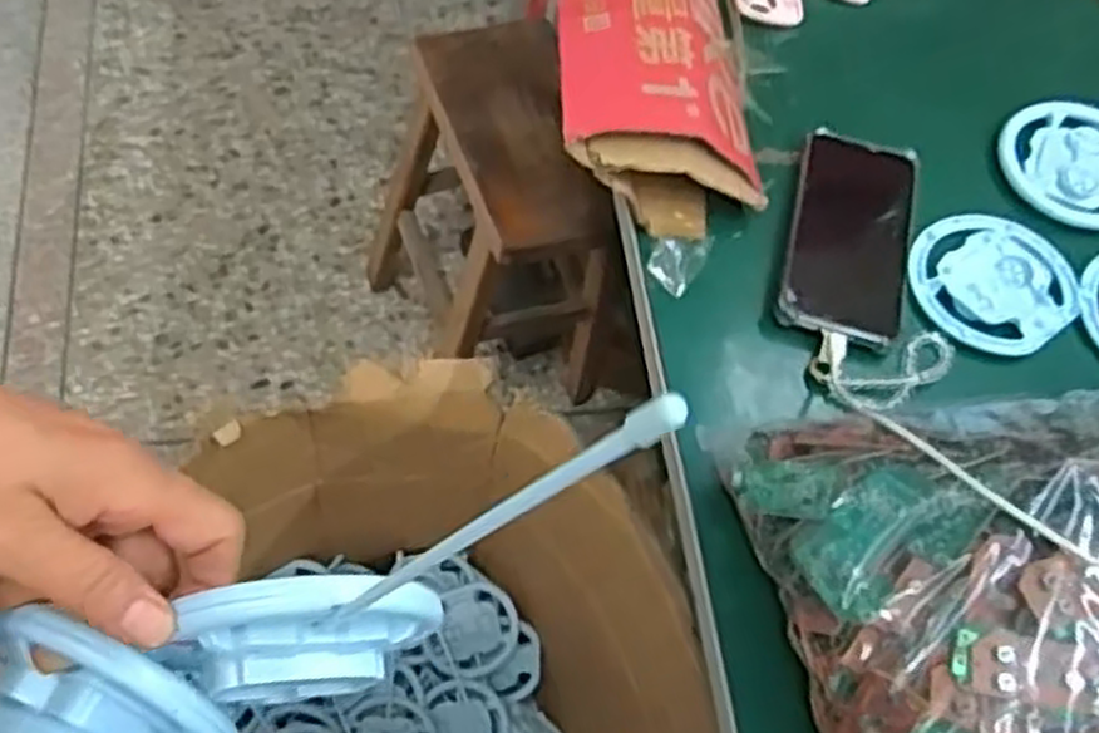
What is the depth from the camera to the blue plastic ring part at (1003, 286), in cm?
63.6
